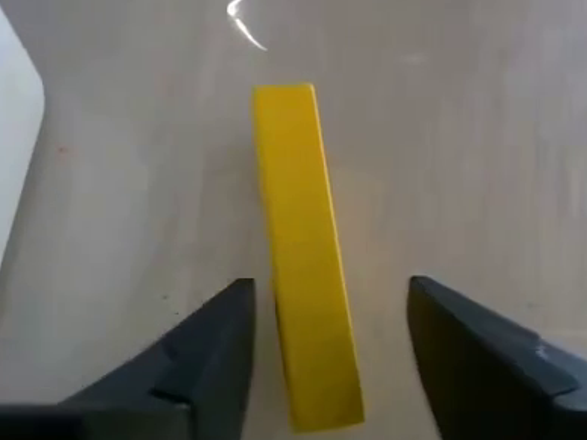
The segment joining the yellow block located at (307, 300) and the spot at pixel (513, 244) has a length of 6 cm.
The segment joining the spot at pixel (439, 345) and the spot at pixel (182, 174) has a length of 8 cm.
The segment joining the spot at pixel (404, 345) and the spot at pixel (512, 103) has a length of 7 cm.
